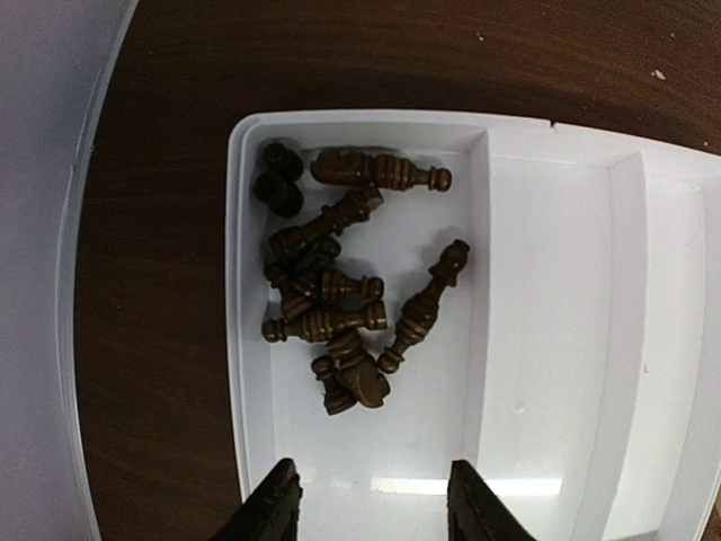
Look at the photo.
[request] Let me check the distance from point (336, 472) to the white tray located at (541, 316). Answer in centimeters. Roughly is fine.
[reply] Measured point to point, point (336, 472) and the white tray located at (541, 316) are 13 centimetres apart.
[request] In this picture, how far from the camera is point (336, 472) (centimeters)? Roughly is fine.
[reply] In camera coordinates, point (336, 472) has a depth of 18 centimetres.
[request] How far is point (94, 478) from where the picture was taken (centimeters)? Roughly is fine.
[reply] In this image, the depth of point (94, 478) is roughly 20 centimetres.
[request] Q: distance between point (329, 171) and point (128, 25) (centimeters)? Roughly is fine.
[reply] The real-world distance between point (329, 171) and point (128, 25) is approximately 20 centimetres.
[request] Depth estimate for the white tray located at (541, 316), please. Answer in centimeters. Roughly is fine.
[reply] The white tray located at (541, 316) is at a depth of 18 centimetres.
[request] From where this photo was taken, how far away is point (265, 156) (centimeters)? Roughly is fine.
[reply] Point (265, 156) sits 16 centimetres from the camera.
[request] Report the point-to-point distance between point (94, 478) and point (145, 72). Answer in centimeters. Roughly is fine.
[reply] Going straight from point (94, 478) to point (145, 72) covers 28 centimetres.
